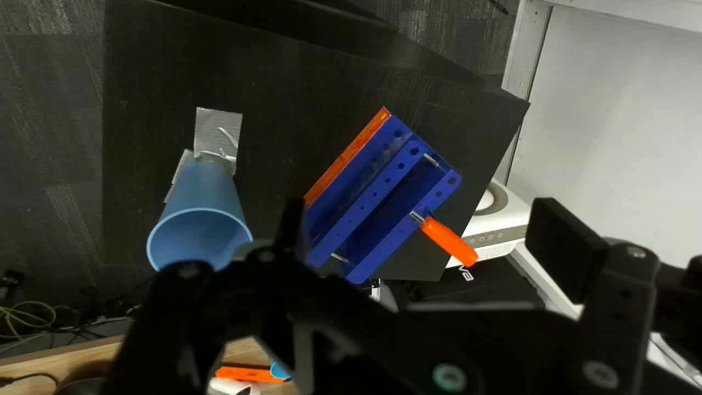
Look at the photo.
Seen from the camera, point (x=353, y=344) lies at a depth of 83 mm.
The camera is separated from point (x=561, y=288) by 138 mm.
Looking through the camera, point (x=306, y=192) is about 531 mm away.
Point (x=532, y=214) sits deeper in the scene than point (x=494, y=375), by 82 mm.
The camera is separated from point (x=671, y=297) by 114 mm.
The camera is separated from point (x=226, y=306) by 107 mm.
The vector from point (x=671, y=297) to point (x=561, y=288) has a length of 30 mm.
Going straight from point (x=532, y=214) to point (x=226, y=306) covers 119 mm.
